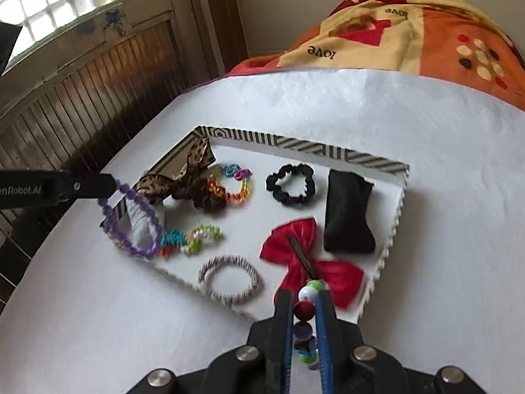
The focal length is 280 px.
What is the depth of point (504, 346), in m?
0.197
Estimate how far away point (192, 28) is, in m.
0.615
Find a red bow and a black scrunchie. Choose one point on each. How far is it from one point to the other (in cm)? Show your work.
Red bow: pixel (344, 276), depth ≈ 25.1 cm
Black scrunchie: pixel (298, 170), depth ≈ 35.7 cm
Difference across the image ≈ 12.3 cm
Depth difference = 35.7 - 25.1 = 10.6 cm
Straight-line distance = √(difference across the image² + depth difference²) = √(12.3² + 10.6²) = 16.2 cm
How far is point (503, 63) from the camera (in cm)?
39.2
